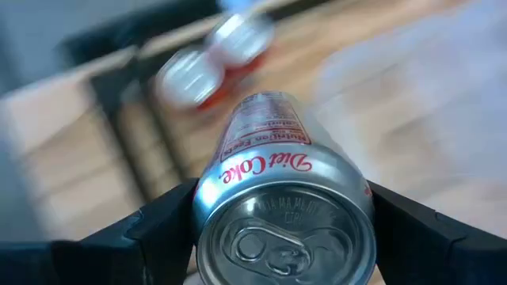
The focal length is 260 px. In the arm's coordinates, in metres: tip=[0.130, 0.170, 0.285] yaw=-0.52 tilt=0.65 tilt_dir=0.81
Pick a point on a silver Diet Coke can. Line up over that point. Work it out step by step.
Silver Diet Coke can: at (273, 199)
Where the gripper would land: (279, 189)
Error right in the picture: about -0.011 m
Error up in the picture: about -0.006 m
Picture right, in the arm's axes = (cos(yaw), sin(yaw)) = (cos(-0.52), sin(-0.52)) = (0.868, -0.497)
Picture up, in the arm's axes = (-sin(yaw), cos(yaw)) = (0.497, 0.868)
Move = error right * picture right + error up * picture up = -0.011 * (0.868, -0.497) + (-0.006) * (0.497, 0.868) = (-0.013, 0.000) m
New position = tip + move = (0.130, 0.170) + (-0.013, 0.000) = (0.117, 0.170) m
Length of the move = sqrt((-0.013)^2 + 0.000^2) = 0.013 m
Already lined up (within 0.02 m)? 0.013 < 0.02, so yes
